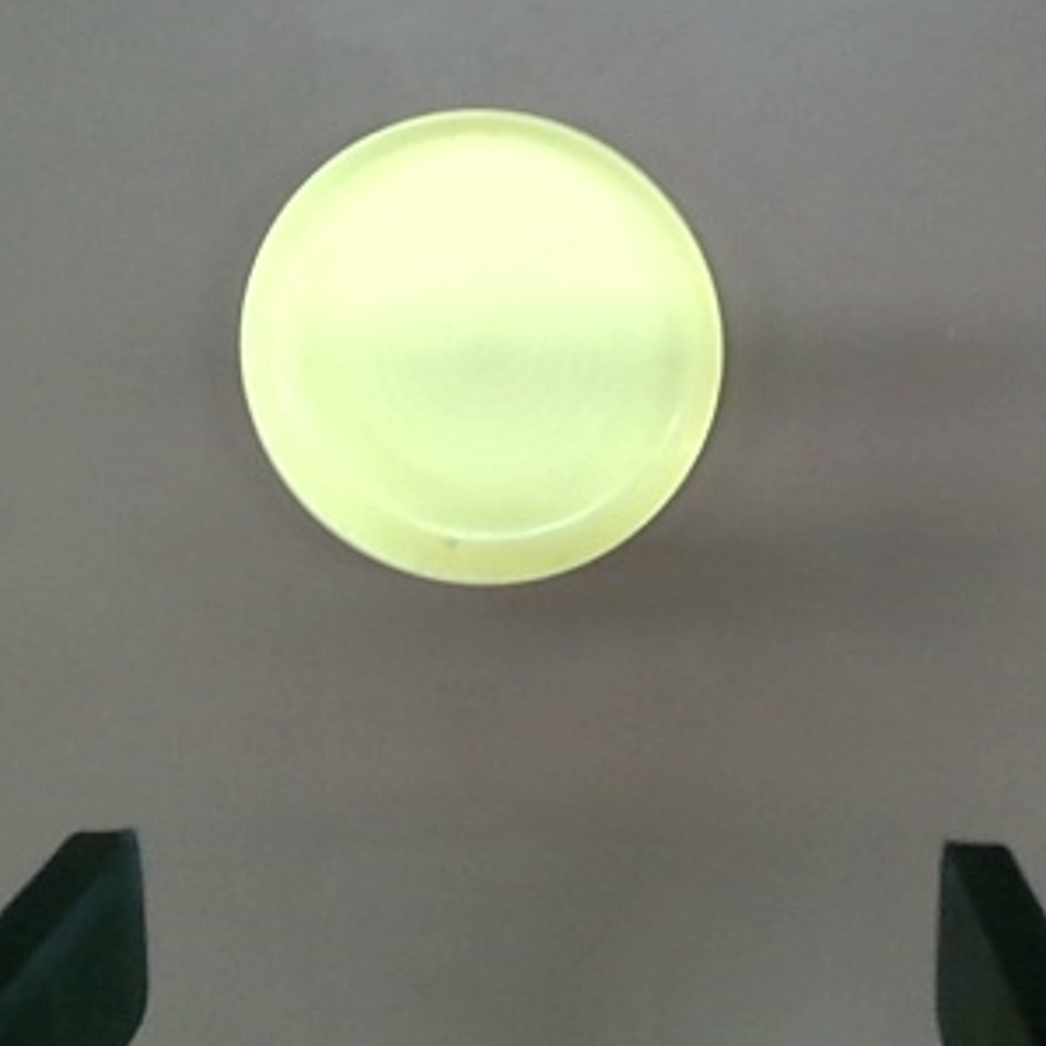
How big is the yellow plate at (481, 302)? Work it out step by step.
True size: about 18.6 cm
Edge pixels: (243, 348), (722, 348)
Size in the image = 722 - 243 = 479 px
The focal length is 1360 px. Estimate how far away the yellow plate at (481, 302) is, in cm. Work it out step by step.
Depth = focal length * true size / size in the image = 1360 * 18.6 / 479 = 52.8 cm
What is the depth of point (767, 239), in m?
0.53
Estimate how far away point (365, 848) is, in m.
0.58
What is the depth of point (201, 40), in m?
0.51
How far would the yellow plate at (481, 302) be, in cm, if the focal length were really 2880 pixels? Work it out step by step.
Depth = focal length * true size / size in the image = 2880 * 18.6 / 479 = 111.8 cm
